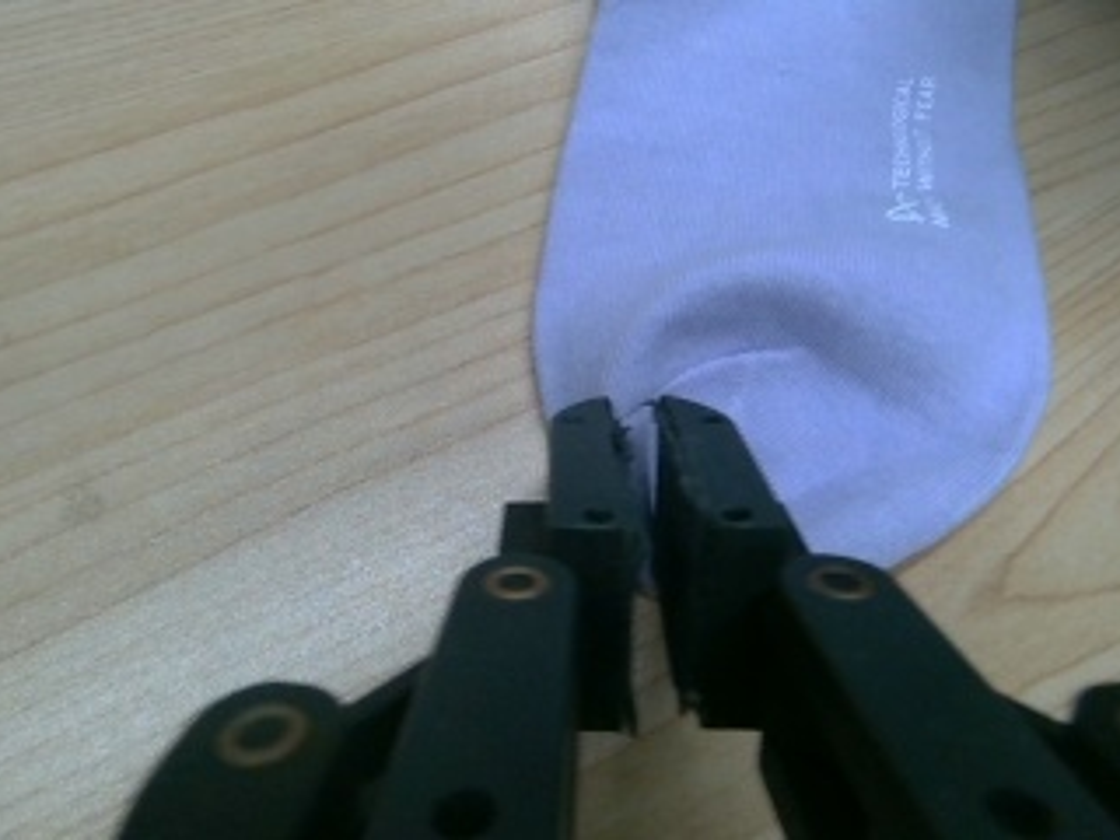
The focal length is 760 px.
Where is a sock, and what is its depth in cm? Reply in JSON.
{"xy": [789, 271], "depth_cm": 11.3}
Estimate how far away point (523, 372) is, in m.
0.120
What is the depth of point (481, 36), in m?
0.145
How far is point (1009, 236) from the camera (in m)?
0.127
